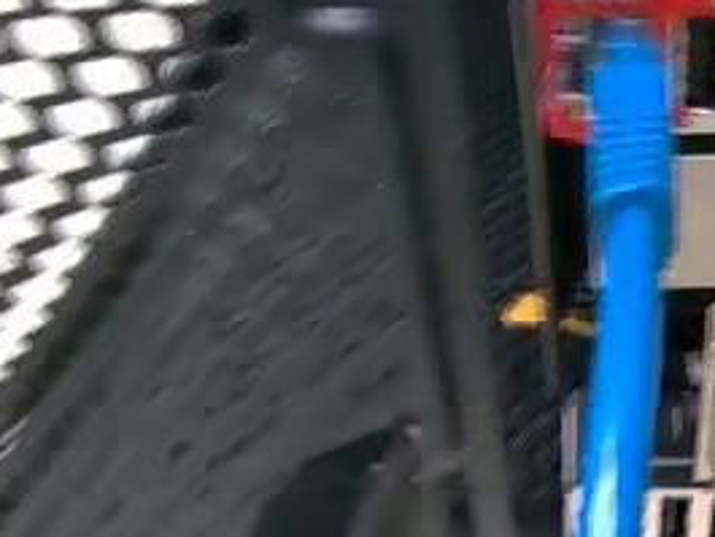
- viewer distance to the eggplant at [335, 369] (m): Not visible
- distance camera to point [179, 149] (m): 0.15
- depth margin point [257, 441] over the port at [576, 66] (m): 0.05
